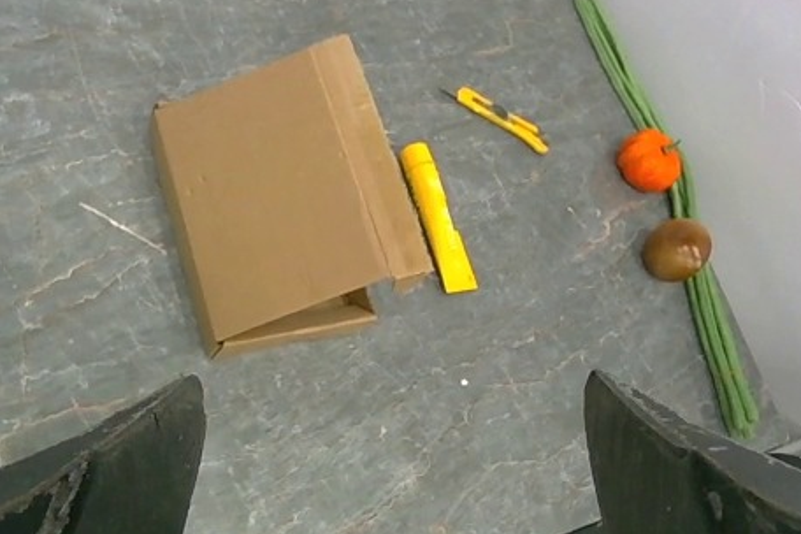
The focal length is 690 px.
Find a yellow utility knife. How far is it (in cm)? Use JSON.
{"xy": [499, 115], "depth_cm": 78.3}
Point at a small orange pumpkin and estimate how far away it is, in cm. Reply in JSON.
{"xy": [647, 153], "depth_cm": 84.5}
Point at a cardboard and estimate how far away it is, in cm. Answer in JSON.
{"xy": [288, 201], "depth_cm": 48.9}
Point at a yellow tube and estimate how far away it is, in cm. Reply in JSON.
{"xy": [417, 158], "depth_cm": 66.1}
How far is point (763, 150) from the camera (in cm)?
87.7
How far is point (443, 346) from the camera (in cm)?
61.8
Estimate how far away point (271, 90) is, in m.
0.51
